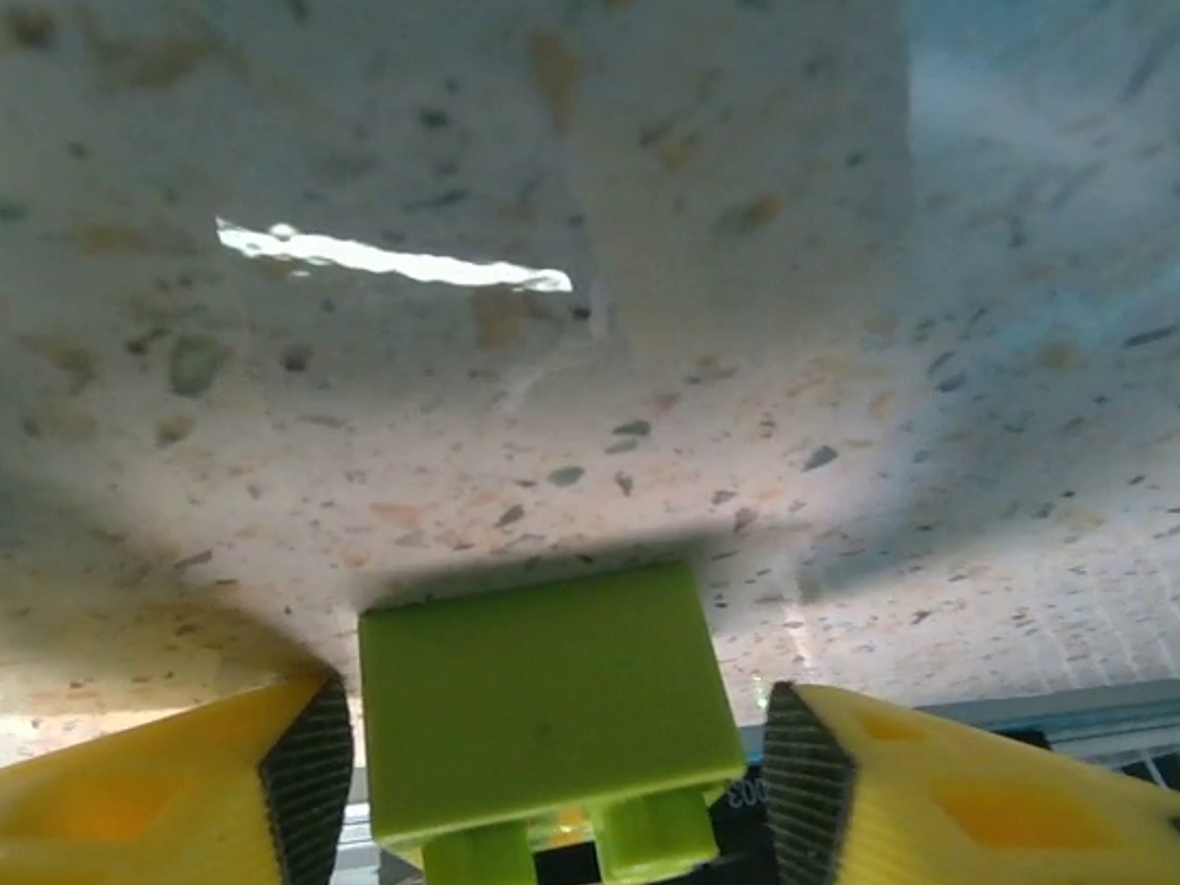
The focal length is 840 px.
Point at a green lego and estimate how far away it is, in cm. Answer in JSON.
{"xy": [541, 712], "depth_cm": 7.1}
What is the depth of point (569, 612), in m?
0.076
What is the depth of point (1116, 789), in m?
0.065
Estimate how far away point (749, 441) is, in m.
0.061
